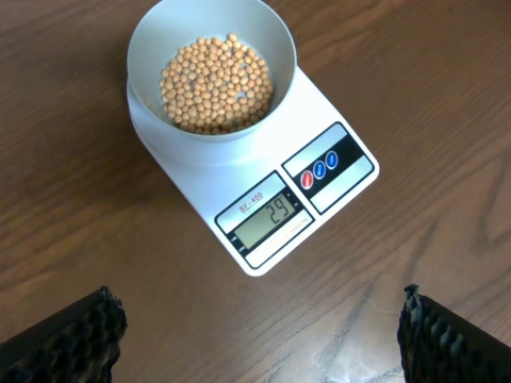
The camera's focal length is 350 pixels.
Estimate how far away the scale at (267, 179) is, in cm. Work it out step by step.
Actual size ≈ 13.4 cm
Edge pixels: (167, 173), (298, 69)
Size in the image = √((298 - 167)² + (173 - 69)²) = 167 px
Distance from the camera = focal length × actual size / size in the image = 350 × 13.4 / 167 = 28.1 cm
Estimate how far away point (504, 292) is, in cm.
30.8
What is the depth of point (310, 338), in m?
0.29
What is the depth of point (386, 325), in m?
0.30
